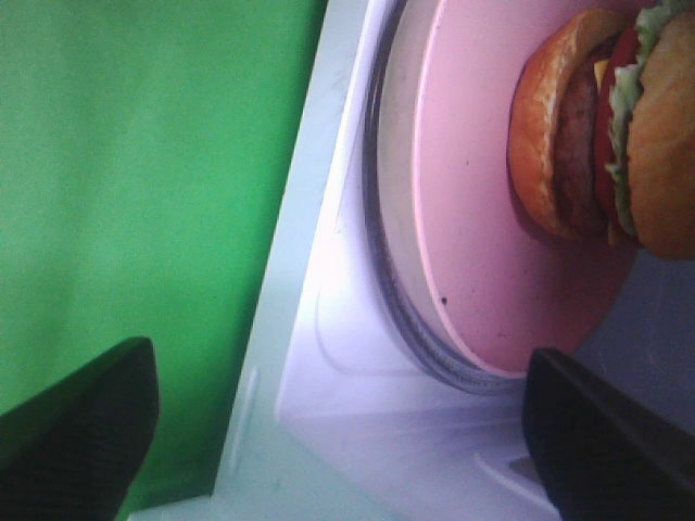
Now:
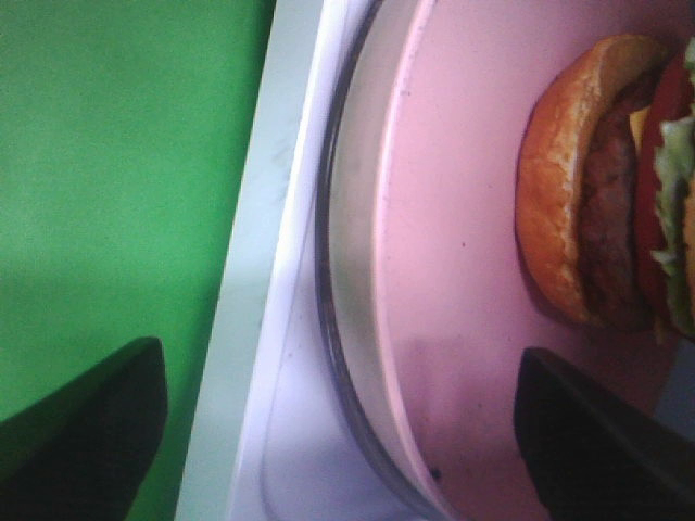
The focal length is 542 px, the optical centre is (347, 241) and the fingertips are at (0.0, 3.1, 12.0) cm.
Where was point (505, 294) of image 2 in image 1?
[497, 207]
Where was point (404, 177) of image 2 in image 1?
[432, 100]
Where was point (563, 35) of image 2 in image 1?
[552, 7]
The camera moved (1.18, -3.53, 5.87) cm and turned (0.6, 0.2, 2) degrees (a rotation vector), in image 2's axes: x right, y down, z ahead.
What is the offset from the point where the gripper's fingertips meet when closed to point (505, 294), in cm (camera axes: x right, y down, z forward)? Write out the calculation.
In image 1: (497, 207)
Lens distortion: small
Without the rotation = (497, 207) rotated by (-0.6, -0.2, -2) degrees = (494, 208)
Parallax in y = 208 − 294 = -86 px
Pixels from centre = 208 − 241 = -33 px
Depth = (focal length × move down − pixels from centre × move ahead) ÷ parallax = (542 × (-3.53) − (-33) × 5.87) ÷ (-86) = (-1913.26 − (-193.71)) ÷ (-86) = -1719.55 ÷ (-86) = 20.0 cm
Right of the camera = (x − centre x) × depth ÷ focal length = (505 − 347) × 20.0 ÷ 542 = 5.8 cm
Down from the camera = (y − centre y) × depth ÷ focal length = (294 − 241) × 20.0 ÷ 542 = 2.0 cm
Offset = (right, down, depth) − fingertips = (5.8, 2.0, 20.0) − (0.0, 3.1, 12.0) = (5.8, -1.1, 8.0) cm
Is that point where the fingertips would close? no
